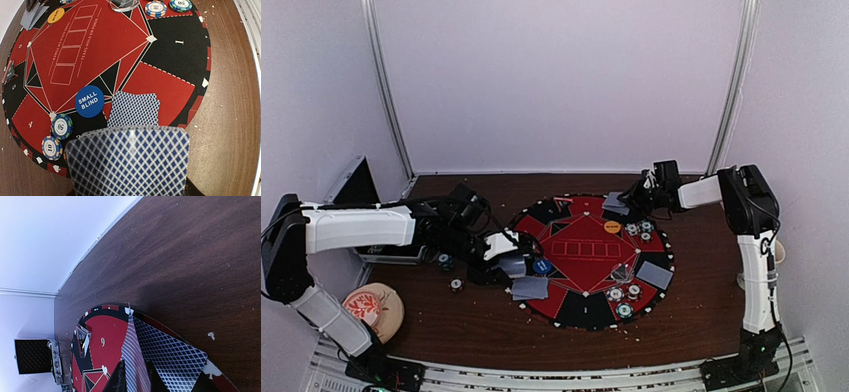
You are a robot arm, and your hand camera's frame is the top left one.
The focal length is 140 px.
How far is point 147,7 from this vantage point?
210 mm

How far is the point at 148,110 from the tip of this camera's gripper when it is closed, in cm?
9.9

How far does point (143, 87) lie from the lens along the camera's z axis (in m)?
0.191

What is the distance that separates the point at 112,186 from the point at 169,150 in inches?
1.36

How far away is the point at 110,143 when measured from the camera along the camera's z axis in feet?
0.198

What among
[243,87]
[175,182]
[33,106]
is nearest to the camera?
[175,182]

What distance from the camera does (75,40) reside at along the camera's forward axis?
224 mm

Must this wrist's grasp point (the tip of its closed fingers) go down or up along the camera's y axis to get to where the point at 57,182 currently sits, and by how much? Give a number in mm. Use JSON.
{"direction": "down", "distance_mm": 86}

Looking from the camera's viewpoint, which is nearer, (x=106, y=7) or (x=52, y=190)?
(x=52, y=190)

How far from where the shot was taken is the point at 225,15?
19.8 cm

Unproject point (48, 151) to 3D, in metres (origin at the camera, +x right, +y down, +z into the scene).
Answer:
(-0.141, 0.082, 0.185)

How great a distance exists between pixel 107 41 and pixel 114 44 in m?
0.015

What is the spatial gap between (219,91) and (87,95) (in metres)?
0.197

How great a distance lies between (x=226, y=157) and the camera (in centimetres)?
15.9

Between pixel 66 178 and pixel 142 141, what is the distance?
0.198 metres

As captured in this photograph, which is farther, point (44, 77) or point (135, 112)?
point (44, 77)

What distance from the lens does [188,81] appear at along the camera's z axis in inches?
7.24

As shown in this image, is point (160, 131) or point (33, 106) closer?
point (160, 131)

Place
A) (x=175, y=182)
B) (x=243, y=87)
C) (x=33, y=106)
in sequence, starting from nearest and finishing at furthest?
(x=175, y=182), (x=243, y=87), (x=33, y=106)

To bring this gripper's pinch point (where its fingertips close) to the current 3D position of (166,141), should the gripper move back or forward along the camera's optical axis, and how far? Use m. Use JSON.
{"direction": "back", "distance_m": 0.032}

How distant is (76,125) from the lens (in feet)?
0.635

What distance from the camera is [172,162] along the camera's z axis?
0.061m

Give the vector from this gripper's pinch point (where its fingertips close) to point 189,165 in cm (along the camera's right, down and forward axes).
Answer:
(7.6, 3.4, 7.2)

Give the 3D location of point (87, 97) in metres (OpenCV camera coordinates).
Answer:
(-0.069, -0.008, 0.195)

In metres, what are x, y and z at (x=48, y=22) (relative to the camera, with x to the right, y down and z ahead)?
(-0.203, -0.190, 0.246)

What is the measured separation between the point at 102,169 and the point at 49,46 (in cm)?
28.1

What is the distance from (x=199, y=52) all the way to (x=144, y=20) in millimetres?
110
